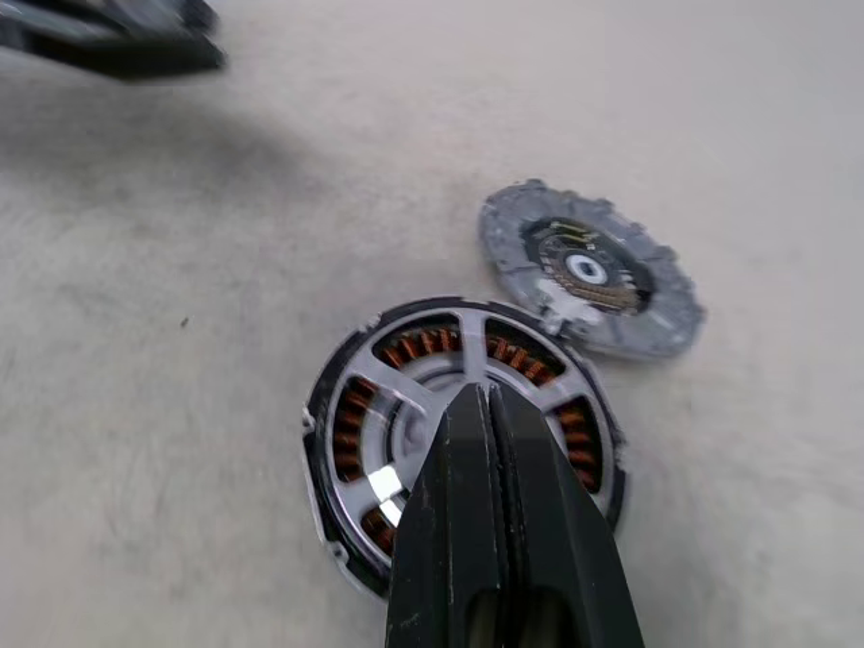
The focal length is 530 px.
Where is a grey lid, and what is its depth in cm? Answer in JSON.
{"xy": [583, 266], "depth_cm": 18.1}
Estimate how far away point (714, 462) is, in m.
0.17
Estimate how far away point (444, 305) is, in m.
0.13
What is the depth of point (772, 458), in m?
0.17
